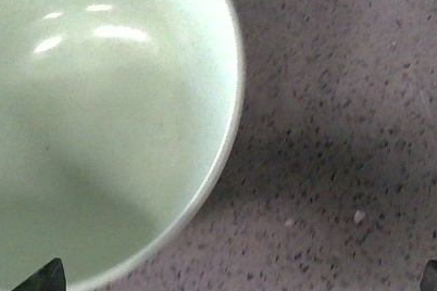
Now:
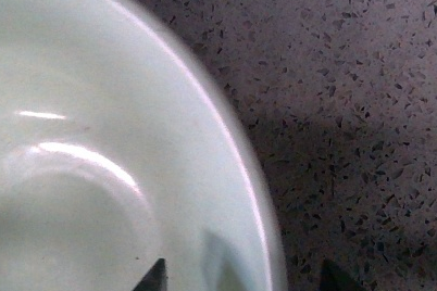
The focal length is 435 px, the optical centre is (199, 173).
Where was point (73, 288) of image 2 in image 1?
[112, 145]
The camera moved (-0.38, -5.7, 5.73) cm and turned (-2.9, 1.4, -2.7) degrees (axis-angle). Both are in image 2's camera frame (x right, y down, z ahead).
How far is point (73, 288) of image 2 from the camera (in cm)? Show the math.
Same point in image 1: (112, 145)
Lens distortion: small
With the camera's turn undone = (112, 145) rotated by (2.9, -1.4, 2.7) degrees = (102, 118)
Parallax in y = 118 - 288 = -170 px
Pixels from centre = 118 - 173 = -55 px
Depth = (focal length * move down - pixels from centre * move ahead) / parallax = (435 * (-5.7) - (-55) * 5.73) / (-170) = (-2479.5 - (-315.15)) / (-170) = -2164.35 / (-170) = 12.7 cm
